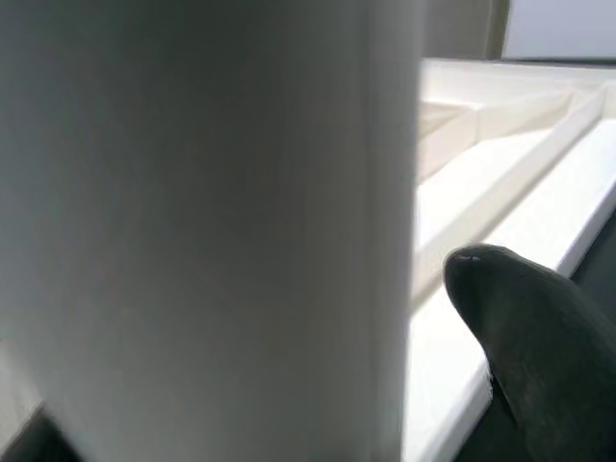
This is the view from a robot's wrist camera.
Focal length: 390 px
[request] Is point [111, 365] further back in the scene than point [363, 145]?
[reply] no
[request] At what distance from the camera does point [153, 381] appear?
[reply] Depth: 7.8 cm.
[request] Depth reading at point [201, 268]?
[reply] It's about 6.9 cm away.
[request] Estimate the camera's range to point [137, 16].
[reply] It's about 6.3 cm away.
[request] How far does point [217, 47] lie from the point of view of this shot?
[reply] That's 6.4 cm.
[request] What depth would a depth sensor at the camera report for point [71, 336]?
[reply] Roughly 7.3 cm from the viewpoint.
[request] Distance between point [153, 381] and point [111, 365] please
[reply] That's roughly 1.0 cm.
